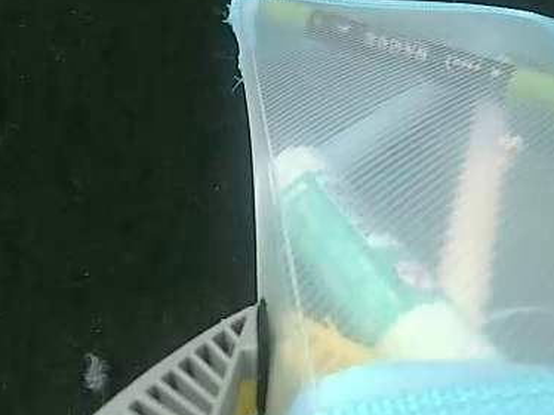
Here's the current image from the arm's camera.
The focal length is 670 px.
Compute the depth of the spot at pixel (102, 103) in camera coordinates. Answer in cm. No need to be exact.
27 cm
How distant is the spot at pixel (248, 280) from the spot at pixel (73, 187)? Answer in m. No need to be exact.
0.07 m
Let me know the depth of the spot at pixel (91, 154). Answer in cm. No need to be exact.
26 cm
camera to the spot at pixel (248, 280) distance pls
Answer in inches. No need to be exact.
10 in
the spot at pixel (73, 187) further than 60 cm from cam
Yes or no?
no
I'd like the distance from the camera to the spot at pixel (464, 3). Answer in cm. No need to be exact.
28 cm
